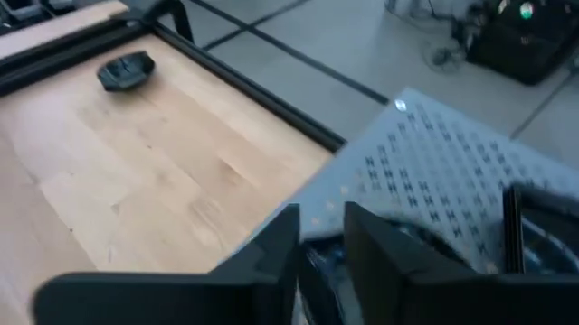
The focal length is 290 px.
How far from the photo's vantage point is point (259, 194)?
0.372m

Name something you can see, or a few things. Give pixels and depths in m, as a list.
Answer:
- small dark dish [128, 70]: 0.470 m

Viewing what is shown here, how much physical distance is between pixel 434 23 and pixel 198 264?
2656 mm

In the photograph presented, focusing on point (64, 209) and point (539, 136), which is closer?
point (64, 209)

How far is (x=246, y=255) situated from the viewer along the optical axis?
66 millimetres

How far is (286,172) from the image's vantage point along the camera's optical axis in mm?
393

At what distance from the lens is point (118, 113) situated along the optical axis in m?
0.451

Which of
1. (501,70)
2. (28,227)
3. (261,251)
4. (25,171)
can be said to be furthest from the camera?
(501,70)

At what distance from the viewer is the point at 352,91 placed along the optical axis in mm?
1788

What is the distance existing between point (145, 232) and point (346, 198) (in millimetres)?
256

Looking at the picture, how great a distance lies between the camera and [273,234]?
78 millimetres

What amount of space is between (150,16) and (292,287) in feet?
2.135

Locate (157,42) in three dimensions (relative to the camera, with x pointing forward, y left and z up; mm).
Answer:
(566, 259, 236)

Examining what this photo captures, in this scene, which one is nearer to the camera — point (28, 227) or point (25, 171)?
point (28, 227)

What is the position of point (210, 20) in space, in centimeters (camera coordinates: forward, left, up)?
(223.1, 61.6, 110.3)

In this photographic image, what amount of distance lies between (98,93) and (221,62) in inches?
8.13

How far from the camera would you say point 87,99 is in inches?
18.34

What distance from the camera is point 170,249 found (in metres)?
0.327
